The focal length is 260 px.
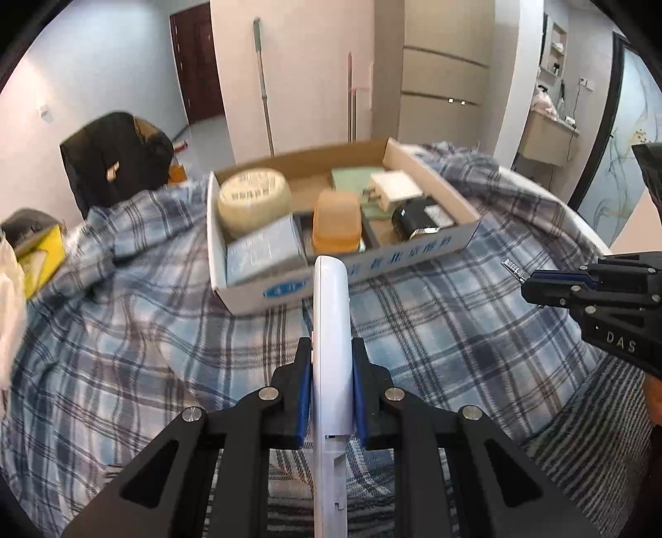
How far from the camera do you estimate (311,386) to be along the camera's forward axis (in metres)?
0.09

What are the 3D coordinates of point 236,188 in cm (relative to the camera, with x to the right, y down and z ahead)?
(-9.1, -8.8, 22.2)

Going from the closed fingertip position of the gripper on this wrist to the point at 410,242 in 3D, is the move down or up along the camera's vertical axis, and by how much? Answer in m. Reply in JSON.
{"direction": "up", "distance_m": 0.064}

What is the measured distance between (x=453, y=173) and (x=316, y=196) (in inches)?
7.59

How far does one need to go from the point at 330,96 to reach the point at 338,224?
5.064 feet

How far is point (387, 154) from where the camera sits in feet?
1.05

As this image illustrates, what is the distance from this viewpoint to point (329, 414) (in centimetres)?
8.2

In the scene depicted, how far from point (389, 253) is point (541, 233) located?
0.796ft

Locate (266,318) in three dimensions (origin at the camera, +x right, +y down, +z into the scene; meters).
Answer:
(-0.050, 0.031, 0.193)

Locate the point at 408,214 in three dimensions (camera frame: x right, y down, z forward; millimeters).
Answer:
(73, -61, 226)

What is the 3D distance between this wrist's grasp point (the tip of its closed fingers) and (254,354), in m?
0.07

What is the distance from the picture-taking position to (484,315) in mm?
190

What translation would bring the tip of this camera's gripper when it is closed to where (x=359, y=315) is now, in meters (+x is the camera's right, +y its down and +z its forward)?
(0.022, -0.007, 0.063)

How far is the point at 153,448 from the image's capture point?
4.4cm

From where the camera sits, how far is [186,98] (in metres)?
2.80

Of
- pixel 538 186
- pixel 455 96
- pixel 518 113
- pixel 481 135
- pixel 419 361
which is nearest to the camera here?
pixel 419 361

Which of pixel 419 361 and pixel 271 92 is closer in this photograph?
pixel 419 361

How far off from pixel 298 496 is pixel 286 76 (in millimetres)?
1712

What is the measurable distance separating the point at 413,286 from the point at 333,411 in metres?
0.15

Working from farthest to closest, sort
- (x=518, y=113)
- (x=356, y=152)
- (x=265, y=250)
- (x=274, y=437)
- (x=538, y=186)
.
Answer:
(x=518, y=113) → (x=538, y=186) → (x=356, y=152) → (x=265, y=250) → (x=274, y=437)

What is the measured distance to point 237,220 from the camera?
0.21 meters

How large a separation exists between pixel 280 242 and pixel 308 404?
0.453ft

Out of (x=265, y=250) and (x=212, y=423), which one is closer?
(x=212, y=423)

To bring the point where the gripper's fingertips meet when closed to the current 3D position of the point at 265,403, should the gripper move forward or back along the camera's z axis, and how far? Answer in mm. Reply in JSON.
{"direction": "back", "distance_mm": 60}

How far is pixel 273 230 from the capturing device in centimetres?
20.3

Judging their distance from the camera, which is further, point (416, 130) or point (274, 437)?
point (416, 130)

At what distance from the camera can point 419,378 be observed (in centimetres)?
16.1
